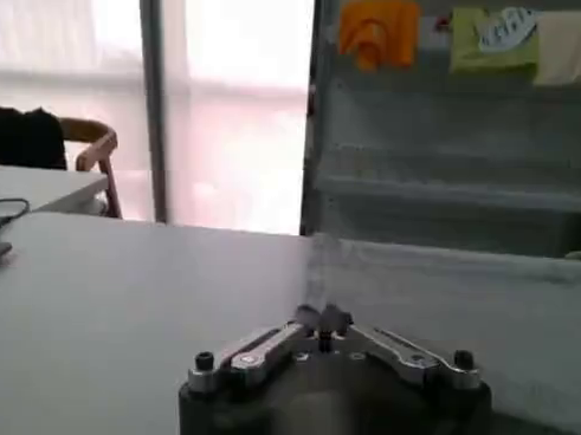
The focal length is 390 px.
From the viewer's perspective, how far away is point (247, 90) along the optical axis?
153.9 centimetres

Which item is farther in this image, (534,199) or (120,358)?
(534,199)

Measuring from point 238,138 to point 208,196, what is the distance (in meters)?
0.295

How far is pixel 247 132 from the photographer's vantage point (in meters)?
1.595

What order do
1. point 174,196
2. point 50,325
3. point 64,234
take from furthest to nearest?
point 174,196 → point 64,234 → point 50,325

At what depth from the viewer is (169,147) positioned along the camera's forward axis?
1.679 meters

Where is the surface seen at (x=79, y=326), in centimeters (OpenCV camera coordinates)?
(-17.1, 8.9, 31.8)

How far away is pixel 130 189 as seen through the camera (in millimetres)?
1800

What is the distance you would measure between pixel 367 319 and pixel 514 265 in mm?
233

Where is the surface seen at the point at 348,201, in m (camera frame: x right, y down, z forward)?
(0.206, -0.056, 1.380)

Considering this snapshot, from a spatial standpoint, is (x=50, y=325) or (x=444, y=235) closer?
(x=50, y=325)

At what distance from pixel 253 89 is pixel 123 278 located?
50.06 inches

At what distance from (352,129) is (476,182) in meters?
0.454

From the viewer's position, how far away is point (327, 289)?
39.1 centimetres

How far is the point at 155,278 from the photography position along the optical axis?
39.4cm

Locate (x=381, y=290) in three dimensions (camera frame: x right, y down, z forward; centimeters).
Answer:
(9.3, 7.4, 39.3)

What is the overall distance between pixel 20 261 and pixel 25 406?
219 millimetres

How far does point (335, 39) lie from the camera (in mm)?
938

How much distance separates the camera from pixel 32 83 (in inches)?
67.13

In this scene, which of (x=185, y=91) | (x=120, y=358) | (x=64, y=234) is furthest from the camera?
(x=185, y=91)

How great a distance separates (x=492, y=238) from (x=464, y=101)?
1.603 feet

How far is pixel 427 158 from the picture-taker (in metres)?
1.251

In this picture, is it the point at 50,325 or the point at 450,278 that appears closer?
the point at 50,325
